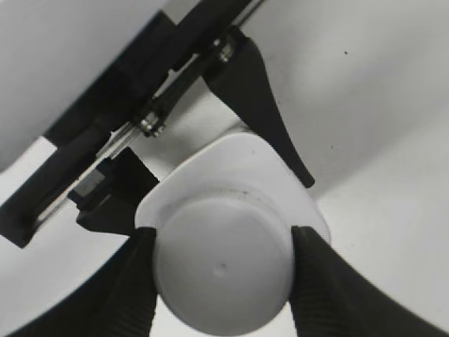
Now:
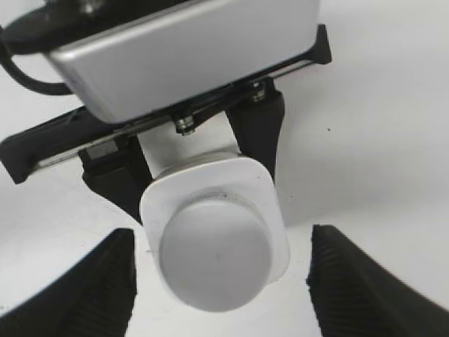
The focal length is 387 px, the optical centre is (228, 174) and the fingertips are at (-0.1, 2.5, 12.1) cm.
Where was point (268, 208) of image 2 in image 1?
[275, 185]
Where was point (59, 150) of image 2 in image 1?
[52, 198]
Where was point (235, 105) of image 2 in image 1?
[204, 76]
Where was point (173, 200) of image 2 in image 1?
[164, 214]
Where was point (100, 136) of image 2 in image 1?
[86, 167]
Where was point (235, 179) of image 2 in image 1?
[226, 163]
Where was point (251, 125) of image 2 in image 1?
[230, 91]
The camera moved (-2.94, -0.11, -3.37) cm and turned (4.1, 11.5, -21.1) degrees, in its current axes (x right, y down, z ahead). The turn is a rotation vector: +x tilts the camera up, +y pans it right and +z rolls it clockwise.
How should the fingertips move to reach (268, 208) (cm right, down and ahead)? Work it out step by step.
Same point in image 1: (275, 185)
Lens distortion: small
Without the rotation = (275, 185) rotated by (-4.1, -11.5, 21.1) degrees = (187, 214)
Parallax in x = 187 - 268 = -81 px
Pixels from centre = 187 - 228 = -41 px
Depth = (focal length * move right - pixels from centre * move ahead) / parallax = (387 * (-2.94) - (-41) * (-3.37)) / (-81) = (-1137.78 - 138.17) / (-81) = -1275.95 / (-81) = 15.8 cm
Right of the camera = (x - centre x) * depth / focal length = (268 - 228) * 15.8 / 387 = 1.6 cm
Down from the camera = (y - centre y) * depth / focal length = (208 - 174) * 15.8 / 387 = 1.4 cm
From the fingertips = (right, down, depth) - fingertips = (1.6, 1.4, 15.8) - (-0.1, 2.5, 12.1) = (1.7, -1.1, 3.7) cm
Would closing now pinch that exact spot? no
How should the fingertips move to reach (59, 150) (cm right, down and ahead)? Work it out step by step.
Same point in image 1: (52, 198)
Lens distortion: small
Without the rotation = (52, 198) rotated by (-4.1, -11.5, 21.1) degrees = (-53, 141)
Parallax in x = -53 - 59 = -112 px
Pixels from centre = -53 - 228 = -281 px
Depth = (focal length * move right - pixels from centre * move ahead) / parallax = (387 * (-2.94) - (-281) * (-3.37)) / (-112) = (-1137.78 - 946.97) / (-112) = -2084.75 / (-112) = 18.6 cm
Right of the camera = (x - centre x) * depth / focal length = (59 - 228) * 18.6 / 387 = -8.1 cm
Down from the camera = (y - centre y) * depth / focal length = (150 - 174) * 18.6 / 387 = -1.2 cm
From the fingertips = (right, down, depth) - fingertips = (-8.1, -1.2, 18.6) - (-0.1, 2.5, 12.1) = (-8.0, -3.7, 6.5) cm
Would closing now pinch that exact spot? no
